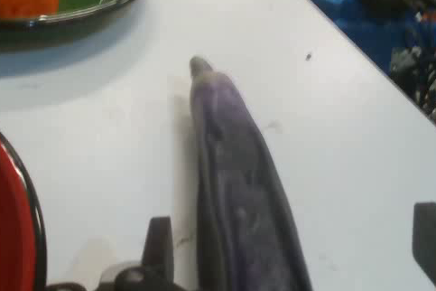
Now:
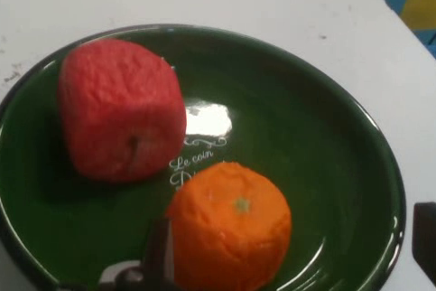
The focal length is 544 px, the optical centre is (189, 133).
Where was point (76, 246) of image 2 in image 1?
out of view
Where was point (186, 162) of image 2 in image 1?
out of view
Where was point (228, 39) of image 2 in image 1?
out of view
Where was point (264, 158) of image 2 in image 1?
out of view
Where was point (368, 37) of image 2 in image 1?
out of view
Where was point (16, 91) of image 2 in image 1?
out of view
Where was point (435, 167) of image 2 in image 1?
out of view
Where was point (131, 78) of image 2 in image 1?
out of view
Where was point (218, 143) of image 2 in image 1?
out of view
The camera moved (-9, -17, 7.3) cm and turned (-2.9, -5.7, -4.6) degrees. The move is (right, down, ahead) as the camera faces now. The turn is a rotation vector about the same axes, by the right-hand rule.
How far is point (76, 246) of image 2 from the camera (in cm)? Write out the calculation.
Same point in image 1: out of view, so can't triangulate
Depth ≈ 28.0 cm
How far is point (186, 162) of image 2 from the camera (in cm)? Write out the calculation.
Same point in image 1: out of view, so can't triangulate
Depth ≈ 33.0 cm
